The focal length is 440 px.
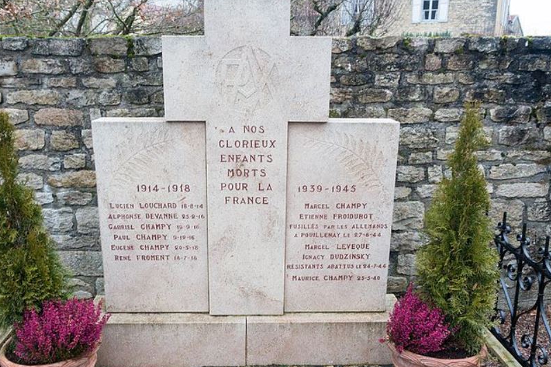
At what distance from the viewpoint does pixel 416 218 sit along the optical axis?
4.93m

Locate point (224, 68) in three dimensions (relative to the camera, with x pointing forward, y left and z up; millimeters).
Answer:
(3155, 369, 815)

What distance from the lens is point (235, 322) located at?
3479 mm

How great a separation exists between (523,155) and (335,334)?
2865mm

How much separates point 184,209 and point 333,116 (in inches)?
78.3

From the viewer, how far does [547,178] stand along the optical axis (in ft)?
16.0

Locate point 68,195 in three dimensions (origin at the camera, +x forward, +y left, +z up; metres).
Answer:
(4.55, 2.19, -0.12)

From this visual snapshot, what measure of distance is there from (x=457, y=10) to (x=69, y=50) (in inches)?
755

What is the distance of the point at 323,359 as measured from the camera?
11.7 ft

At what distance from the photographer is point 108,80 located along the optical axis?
4.33 m

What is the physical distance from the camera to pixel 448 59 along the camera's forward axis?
453 centimetres

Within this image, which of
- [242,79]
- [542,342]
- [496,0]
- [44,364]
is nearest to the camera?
[44,364]

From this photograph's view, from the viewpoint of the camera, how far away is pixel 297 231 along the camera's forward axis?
3.49m

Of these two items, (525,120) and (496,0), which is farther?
(496,0)

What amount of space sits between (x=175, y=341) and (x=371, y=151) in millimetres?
2118

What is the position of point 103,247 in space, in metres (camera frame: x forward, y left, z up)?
(3.40, 1.35, -0.50)

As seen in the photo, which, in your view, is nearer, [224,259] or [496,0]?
[224,259]

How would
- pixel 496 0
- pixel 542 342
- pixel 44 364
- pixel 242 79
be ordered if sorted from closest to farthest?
pixel 44 364
pixel 242 79
pixel 542 342
pixel 496 0

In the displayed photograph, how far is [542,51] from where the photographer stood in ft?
14.9

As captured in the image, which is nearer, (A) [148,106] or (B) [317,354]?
(B) [317,354]

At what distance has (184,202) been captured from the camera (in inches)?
133

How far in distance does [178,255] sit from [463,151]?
2.18 m

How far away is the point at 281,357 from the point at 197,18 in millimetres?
7881
